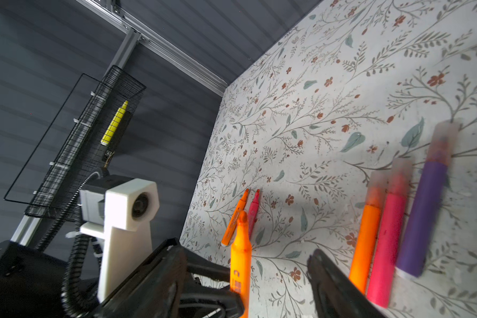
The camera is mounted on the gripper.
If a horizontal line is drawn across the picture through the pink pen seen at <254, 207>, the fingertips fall below it.
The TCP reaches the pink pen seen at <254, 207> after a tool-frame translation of 0.6 inches right, 5.7 inches down and 7.9 inches forward.
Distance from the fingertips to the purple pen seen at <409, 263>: 5.8 inches.
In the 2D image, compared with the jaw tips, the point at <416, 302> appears lower.
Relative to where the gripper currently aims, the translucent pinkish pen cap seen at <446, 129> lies 7.2 inches right and 1.4 inches up.
